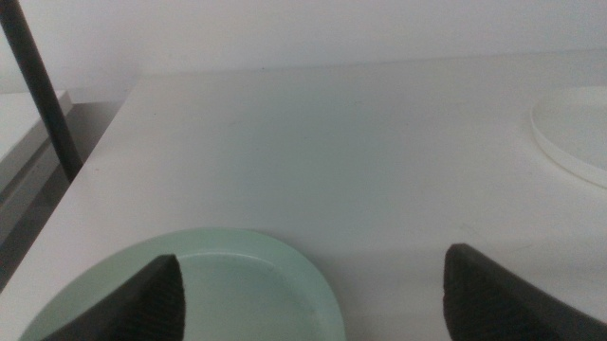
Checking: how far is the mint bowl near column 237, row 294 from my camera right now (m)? 0.286
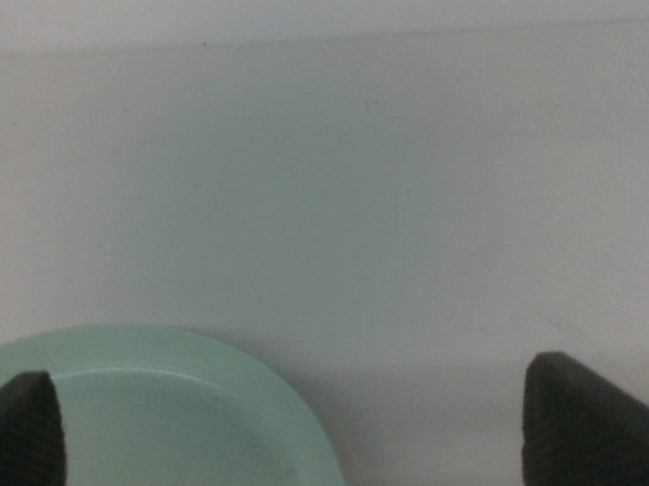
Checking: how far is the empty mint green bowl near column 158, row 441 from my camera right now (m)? 0.285
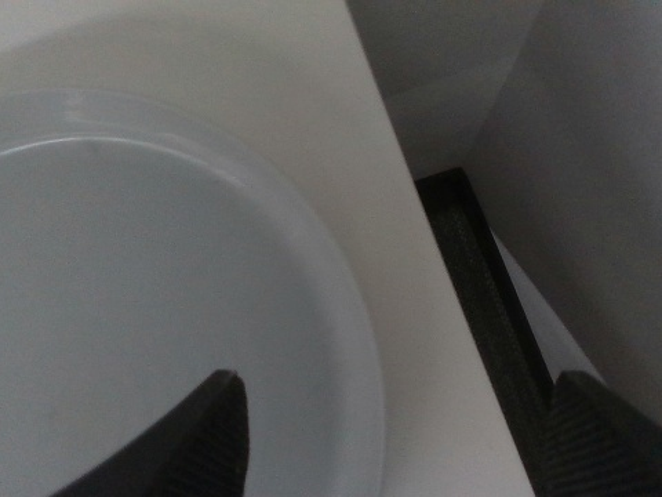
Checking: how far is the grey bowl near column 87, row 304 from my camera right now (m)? 0.204
